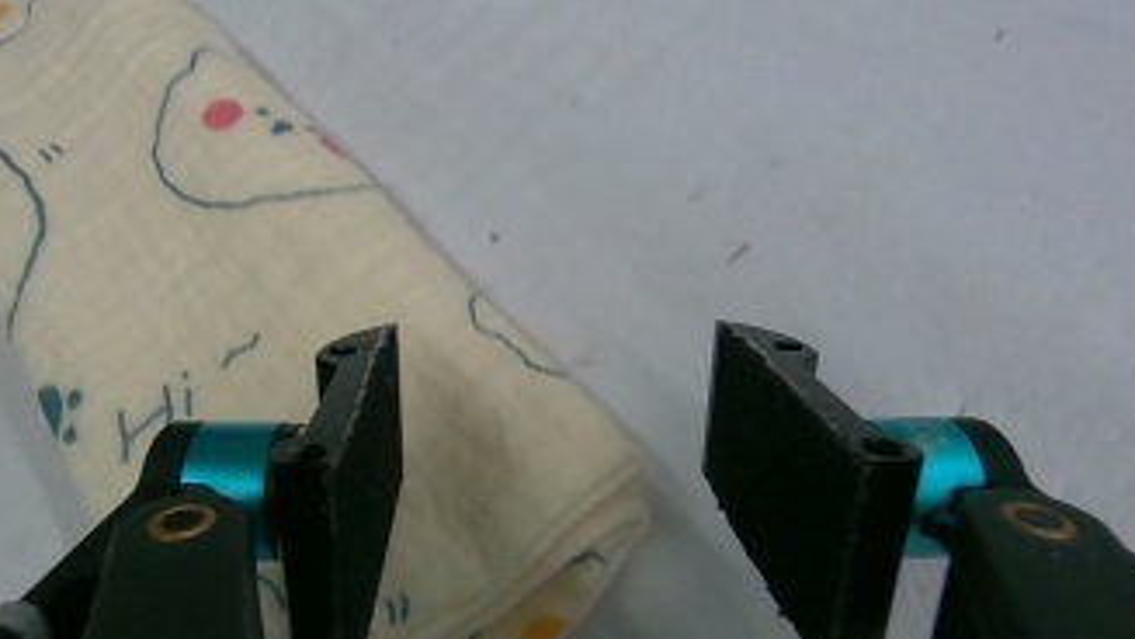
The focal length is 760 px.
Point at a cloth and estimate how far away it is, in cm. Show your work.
Position in the image: (189, 241)
Edges: (38, 401), (349, 161)
Apparent size = √((349 - 38)² + (401 - 161)²) = 393 px
Physical size ≈ 6.7 cm
Distance = focal length × physical size / apparent size = 760 × 6.7 / 393 = 13.0 cm
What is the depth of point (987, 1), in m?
0.140
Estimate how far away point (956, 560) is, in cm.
6.4
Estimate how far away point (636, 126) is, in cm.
14.7
